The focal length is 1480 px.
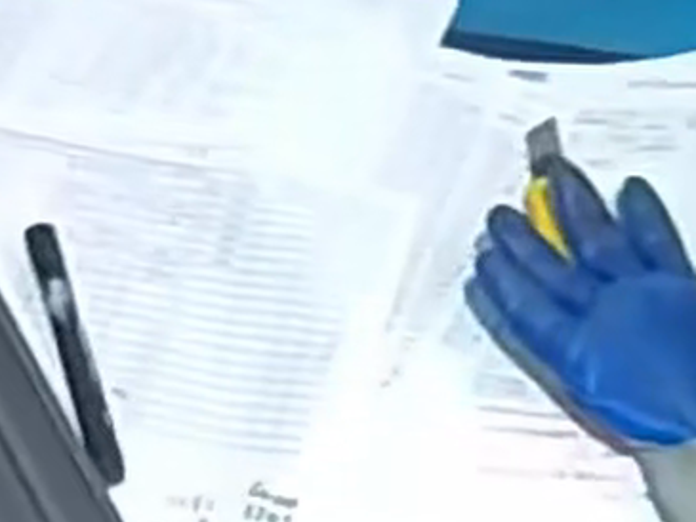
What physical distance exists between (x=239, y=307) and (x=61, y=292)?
0.289ft

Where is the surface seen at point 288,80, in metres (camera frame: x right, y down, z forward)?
(-0.031, -0.097, 0.824)

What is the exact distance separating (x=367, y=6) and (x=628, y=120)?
16.6 cm

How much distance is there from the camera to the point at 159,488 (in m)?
0.690

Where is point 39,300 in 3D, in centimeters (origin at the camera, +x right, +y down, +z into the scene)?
(-15.1, 2.0, 75.1)

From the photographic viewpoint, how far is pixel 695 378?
0.667 meters

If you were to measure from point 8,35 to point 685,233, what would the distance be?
38.8 centimetres

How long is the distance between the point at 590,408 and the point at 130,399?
0.720ft

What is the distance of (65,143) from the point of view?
0.808m

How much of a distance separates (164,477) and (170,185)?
16.8 centimetres

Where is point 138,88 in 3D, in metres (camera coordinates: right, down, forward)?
(-0.112, -0.092, 0.830)

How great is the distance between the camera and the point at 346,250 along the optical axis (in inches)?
29.58

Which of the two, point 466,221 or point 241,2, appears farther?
point 241,2

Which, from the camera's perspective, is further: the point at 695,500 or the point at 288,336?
the point at 288,336

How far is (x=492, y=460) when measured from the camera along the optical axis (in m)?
0.698

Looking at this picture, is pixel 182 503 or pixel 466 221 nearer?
pixel 182 503

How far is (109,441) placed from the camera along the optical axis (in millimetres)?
705

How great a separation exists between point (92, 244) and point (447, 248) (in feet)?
0.588

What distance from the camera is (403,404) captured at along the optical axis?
0.712m

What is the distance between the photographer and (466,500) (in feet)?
2.248

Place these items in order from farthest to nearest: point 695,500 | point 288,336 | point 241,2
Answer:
point 241,2 > point 288,336 > point 695,500

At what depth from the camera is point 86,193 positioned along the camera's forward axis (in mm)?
790

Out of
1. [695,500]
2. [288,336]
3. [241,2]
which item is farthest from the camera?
[241,2]
